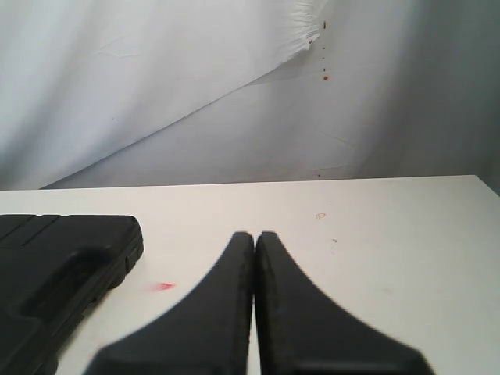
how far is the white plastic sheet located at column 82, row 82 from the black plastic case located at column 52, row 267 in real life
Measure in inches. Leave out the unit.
23.3
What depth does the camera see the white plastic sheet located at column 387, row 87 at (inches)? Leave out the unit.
34.4
